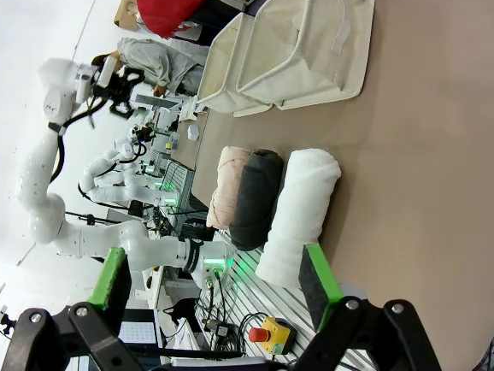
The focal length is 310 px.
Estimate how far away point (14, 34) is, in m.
3.97
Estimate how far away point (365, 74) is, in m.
0.45
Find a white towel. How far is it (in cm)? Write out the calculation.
Position in the image: (312, 174)
Opposite edges: (275, 284), (320, 149)
Size in pixels = √((320 − 275)² + (284 − 149)²) = 142 px
True size ≈ 21.0 cm
Depth = focal length × true size ÷ size in pixels = 310 × 21.0 ÷ 142 = 45.8 cm
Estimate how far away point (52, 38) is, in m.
4.28
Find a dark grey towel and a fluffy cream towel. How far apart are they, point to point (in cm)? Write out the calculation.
Dark grey towel: at (263, 169), depth ≈ 60.0 cm
Fluffy cream towel: at (232, 161), depth ≈ 76.5 cm
Difference across the image ≈ 5.8 cm
Depth difference = 76.5 − 60.0 = 16.5 cm
Straight-line distance = √(difference across the image² + depth difference²) = √(5.8² + 16.5²) = 17.5 cm
